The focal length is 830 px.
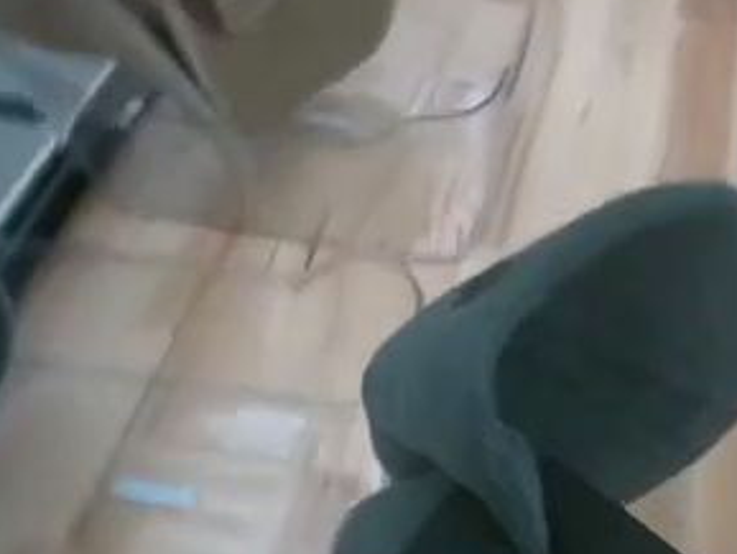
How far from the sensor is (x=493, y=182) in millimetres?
478

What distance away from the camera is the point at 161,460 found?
389 mm

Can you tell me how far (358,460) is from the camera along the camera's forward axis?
375 millimetres

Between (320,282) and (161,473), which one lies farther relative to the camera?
(320,282)

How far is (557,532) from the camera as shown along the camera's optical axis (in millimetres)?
81

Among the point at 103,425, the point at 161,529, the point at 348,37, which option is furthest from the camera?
the point at 348,37

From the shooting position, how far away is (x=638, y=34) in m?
0.548

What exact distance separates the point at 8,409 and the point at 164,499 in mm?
99

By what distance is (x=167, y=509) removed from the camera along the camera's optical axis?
0.373 metres

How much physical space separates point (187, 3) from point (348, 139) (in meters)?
0.144

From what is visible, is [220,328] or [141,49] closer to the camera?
[141,49]

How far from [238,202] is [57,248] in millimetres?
103

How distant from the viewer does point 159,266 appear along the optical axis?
466 millimetres

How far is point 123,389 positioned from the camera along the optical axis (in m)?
0.417

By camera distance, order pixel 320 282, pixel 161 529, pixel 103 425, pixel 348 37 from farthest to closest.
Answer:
pixel 348 37 > pixel 320 282 > pixel 103 425 > pixel 161 529

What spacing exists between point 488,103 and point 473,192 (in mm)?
78

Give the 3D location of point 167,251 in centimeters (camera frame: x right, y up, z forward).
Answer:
(-11.0, 1.3, 47.3)

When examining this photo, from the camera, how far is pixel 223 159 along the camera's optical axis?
0.510m

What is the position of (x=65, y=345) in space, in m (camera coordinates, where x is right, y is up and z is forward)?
(-0.155, -0.037, 0.439)

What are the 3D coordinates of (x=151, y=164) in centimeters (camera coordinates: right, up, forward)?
(-12.7, 6.5, 51.4)

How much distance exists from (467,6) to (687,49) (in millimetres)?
152

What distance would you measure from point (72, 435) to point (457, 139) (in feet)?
0.888

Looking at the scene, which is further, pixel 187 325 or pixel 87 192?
pixel 87 192
